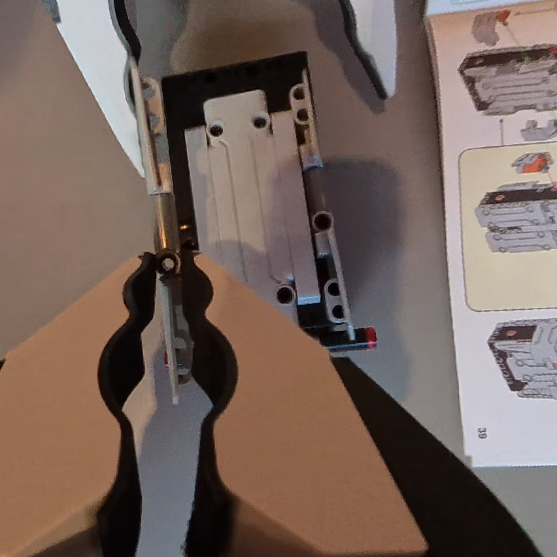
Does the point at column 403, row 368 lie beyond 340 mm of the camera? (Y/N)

N

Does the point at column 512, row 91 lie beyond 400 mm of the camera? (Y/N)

N

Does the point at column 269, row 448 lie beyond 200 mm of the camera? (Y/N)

N

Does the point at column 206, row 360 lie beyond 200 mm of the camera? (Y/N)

N

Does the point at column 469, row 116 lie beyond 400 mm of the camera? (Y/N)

N

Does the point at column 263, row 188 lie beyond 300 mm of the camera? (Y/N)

N

